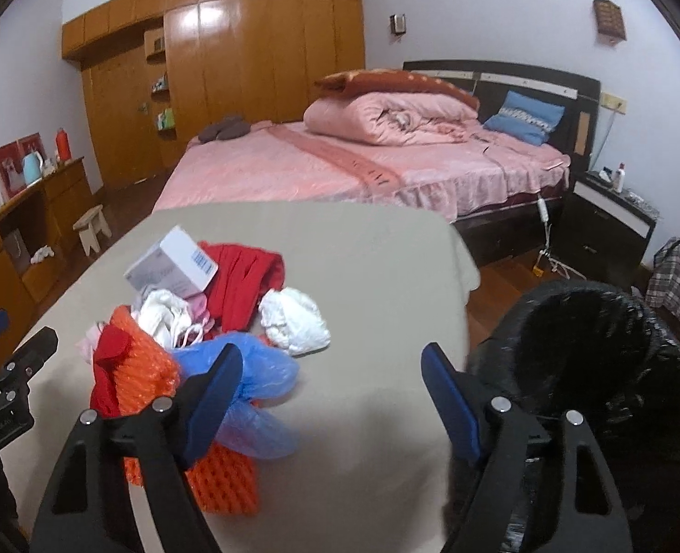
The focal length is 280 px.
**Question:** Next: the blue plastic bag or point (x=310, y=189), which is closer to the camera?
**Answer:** The blue plastic bag, by the look of it.

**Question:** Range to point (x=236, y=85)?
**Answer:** The camera is 237.4 centimeters from point (x=236, y=85).

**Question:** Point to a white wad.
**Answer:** (x=293, y=319)

